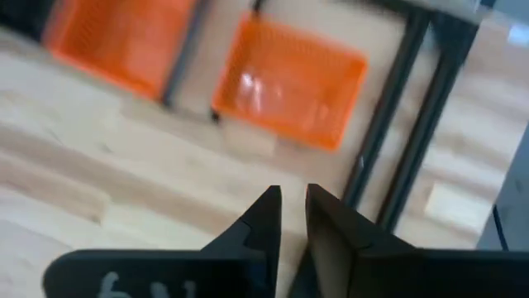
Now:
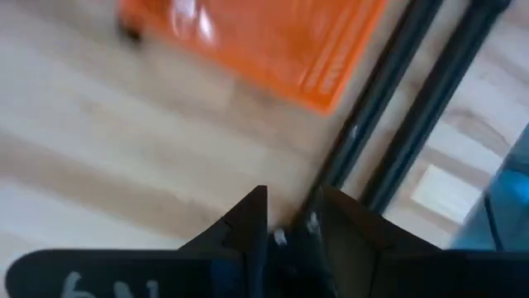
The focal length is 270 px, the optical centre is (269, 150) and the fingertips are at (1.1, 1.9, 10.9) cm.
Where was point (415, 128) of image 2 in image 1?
[410, 154]
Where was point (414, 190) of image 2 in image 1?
[426, 205]
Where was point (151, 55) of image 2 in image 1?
[227, 129]
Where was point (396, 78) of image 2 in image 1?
[388, 120]
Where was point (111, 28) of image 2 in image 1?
[205, 116]
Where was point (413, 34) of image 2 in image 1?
[395, 89]
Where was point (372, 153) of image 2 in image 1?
[381, 177]
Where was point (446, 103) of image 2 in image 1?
[434, 133]
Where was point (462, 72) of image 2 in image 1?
[440, 109]
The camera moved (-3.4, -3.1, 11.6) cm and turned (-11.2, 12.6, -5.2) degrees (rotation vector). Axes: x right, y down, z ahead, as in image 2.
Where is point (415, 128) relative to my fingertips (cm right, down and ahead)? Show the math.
Match in image 1: (410, 154)
Lens distortion: small
With the camera's turn undone = (410, 154) rotated by (11.2, -12.6, 5.2) degrees = (344, 112)
Shift in x = 344 - 415 = -71 px
Pixels from centre = 344 - 269 = 75 px
Depth = (focal length * move right - pixels from centre * move ahead) / shift = (270 * (-3.4) - 75 * 11.6) / (-71) = (-918 - 870) / (-71) = -1788 / (-71) = 25.2 cm
Right of the camera ≈ 13.8 cm
Down from the camera ≈ -2.1 cm
Offset = (right, down, depth) - fingertips = (13.8, -2.1, 25.2) - (1.1, 1.9, 10.9) = (12.7, -4.0, 14.3) cm
Between the fingers? no
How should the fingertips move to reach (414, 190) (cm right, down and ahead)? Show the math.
Match in image 1: (426, 205)
Lens distortion: small
With the camera's turn undone = (426, 205) rotated by (11.2, -12.6, 5.2) degrees = (349, 159)
Shift in x = 349 - 414 = -65 px
Pixels from centre = 349 - 269 = 80 px
Depth = (focal length * move right - pixels from centre * move ahead) / shift = (270 * (-3.4) - 80 * 11.6) / (-65) = (-918 - 928) / (-65) = -1846 / (-65) = 28.4 cm
Right of the camera ≈ 15.4 cm
Down from the camera ≈ 4.3 cm
Offset = (right, down, depth) - fingertips = (15.4, 4.3, 28.4) - (1.1, 1.9, 10.9) = (14.3, 2.4, 17.5) cm
Between the fingers? no
